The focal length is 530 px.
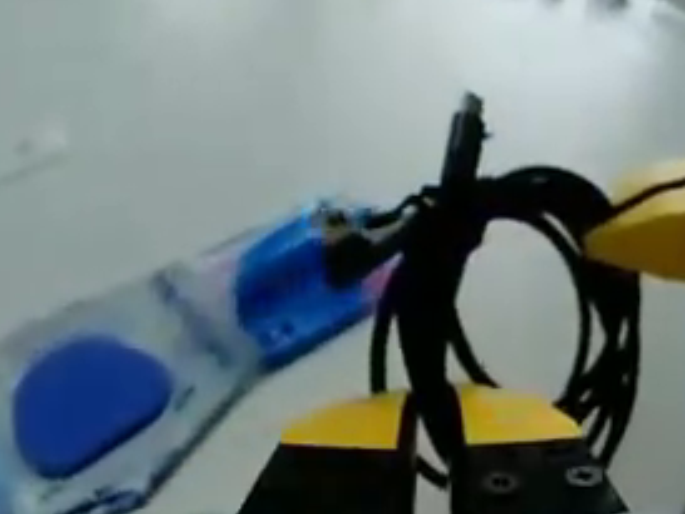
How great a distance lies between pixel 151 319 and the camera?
1.113ft

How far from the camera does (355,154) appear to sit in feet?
1.662

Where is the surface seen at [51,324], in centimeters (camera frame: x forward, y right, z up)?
(31.9, -19.5, -5.2)

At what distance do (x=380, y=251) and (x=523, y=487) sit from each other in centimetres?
7.0

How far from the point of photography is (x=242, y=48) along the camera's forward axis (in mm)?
615

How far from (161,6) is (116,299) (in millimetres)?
511

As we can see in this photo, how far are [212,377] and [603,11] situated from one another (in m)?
1.133

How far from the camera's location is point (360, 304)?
0.375 metres

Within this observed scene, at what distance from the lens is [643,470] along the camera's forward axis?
0.313m

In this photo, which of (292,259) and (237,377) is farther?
(292,259)

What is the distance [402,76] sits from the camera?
628mm

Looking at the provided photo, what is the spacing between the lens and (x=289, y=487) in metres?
0.079

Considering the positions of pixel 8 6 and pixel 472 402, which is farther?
pixel 8 6

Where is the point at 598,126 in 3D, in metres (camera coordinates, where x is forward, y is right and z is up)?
(0.623, 0.333, 0.163)

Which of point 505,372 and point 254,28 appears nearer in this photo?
point 505,372

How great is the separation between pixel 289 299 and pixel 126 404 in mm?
134

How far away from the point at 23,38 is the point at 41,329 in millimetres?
463

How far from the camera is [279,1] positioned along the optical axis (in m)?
0.736

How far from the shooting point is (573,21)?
35.42 inches

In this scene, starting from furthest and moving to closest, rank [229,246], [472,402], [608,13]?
[608,13] > [229,246] > [472,402]

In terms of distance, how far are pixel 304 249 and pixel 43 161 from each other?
0.876 ft

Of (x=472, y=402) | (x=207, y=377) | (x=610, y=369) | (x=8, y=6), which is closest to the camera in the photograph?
(x=472, y=402)

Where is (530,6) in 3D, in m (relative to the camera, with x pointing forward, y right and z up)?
(0.918, 0.366, 0.488)
